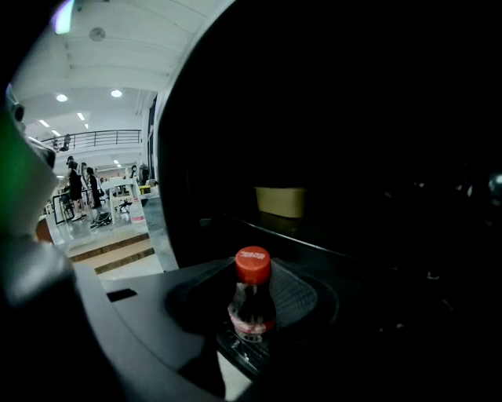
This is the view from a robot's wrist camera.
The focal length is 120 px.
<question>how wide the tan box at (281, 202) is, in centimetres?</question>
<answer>4.6 centimetres</answer>
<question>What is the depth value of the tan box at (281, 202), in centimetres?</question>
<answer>18.2 centimetres</answer>
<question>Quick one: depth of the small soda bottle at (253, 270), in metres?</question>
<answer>0.090 metres</answer>
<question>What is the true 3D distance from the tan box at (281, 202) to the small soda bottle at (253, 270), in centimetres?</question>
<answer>11.6 centimetres</answer>
